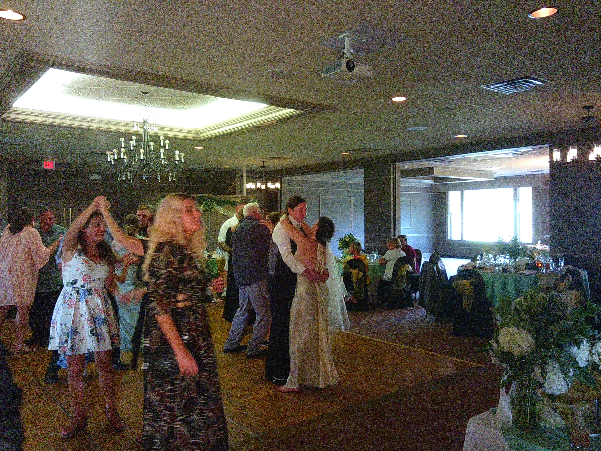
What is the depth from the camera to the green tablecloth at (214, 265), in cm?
867.2
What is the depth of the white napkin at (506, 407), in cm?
193.0
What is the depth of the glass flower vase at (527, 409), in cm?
189.5
